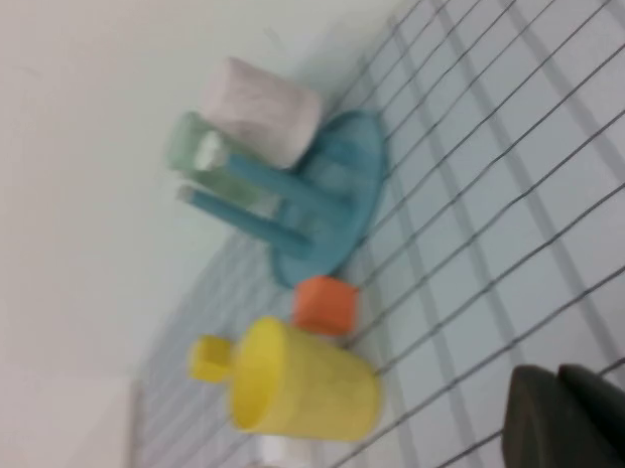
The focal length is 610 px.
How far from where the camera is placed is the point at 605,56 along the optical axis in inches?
12.43

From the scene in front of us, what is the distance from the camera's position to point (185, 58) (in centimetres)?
54.4

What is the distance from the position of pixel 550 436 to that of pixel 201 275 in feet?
2.170

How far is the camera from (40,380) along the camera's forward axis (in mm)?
852

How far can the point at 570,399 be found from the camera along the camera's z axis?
3.93 inches

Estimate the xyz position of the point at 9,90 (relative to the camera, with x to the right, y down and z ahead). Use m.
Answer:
(-0.273, -0.130, 0.551)

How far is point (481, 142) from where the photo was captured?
1.218ft

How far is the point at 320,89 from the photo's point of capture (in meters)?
0.572

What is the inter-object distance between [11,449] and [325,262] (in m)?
0.772

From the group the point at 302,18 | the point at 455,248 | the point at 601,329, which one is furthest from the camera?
the point at 302,18

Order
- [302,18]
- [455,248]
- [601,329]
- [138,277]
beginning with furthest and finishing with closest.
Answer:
[138,277]
[302,18]
[455,248]
[601,329]

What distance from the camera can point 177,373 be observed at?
2.288ft

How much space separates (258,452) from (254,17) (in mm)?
361

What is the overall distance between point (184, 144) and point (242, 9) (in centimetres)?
13.8

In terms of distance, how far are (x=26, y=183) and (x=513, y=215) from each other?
0.498m

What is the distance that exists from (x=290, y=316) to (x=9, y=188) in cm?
33.8

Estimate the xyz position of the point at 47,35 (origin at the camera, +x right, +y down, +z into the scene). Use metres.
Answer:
(-0.225, -0.169, 0.521)

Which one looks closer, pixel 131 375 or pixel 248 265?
pixel 248 265

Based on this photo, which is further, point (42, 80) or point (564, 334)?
point (42, 80)

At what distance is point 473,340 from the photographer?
32.3 cm

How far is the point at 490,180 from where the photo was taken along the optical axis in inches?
13.88

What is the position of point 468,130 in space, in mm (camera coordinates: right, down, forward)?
(97, -65, 385)

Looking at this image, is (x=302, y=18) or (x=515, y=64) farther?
(x=302, y=18)
